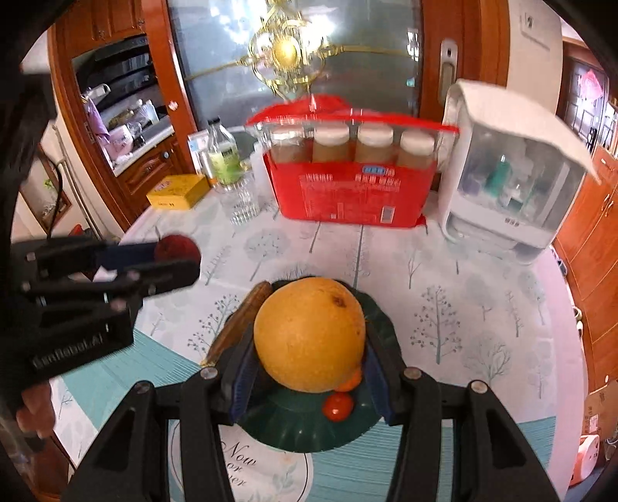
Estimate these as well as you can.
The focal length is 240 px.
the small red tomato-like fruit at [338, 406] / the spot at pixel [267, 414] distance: 9.0cm
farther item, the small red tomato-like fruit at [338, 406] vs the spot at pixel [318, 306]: The small red tomato-like fruit at [338, 406]
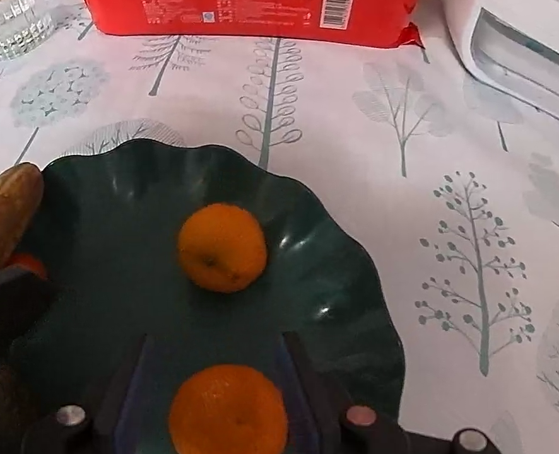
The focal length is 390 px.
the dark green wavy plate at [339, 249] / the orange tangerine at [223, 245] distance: 5.4cm
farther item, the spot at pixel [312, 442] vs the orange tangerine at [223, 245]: The orange tangerine at [223, 245]
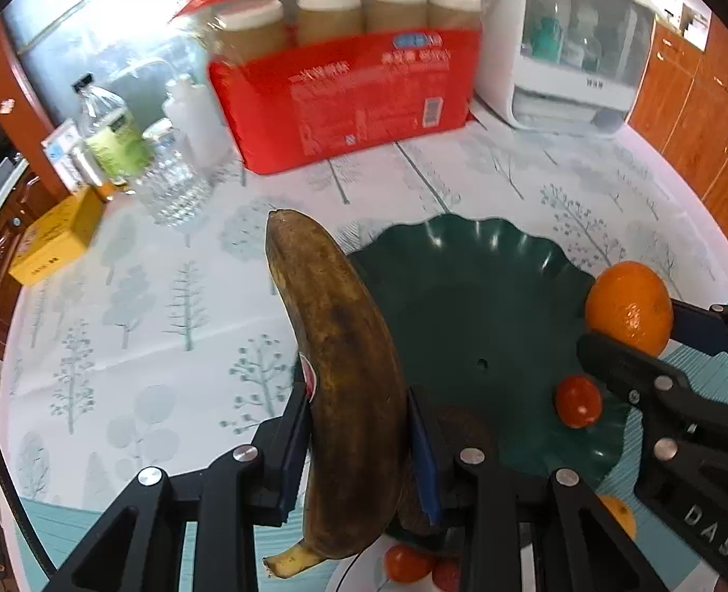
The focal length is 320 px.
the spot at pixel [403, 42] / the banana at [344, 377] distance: 29.9cm
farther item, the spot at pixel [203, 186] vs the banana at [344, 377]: The spot at pixel [203, 186]
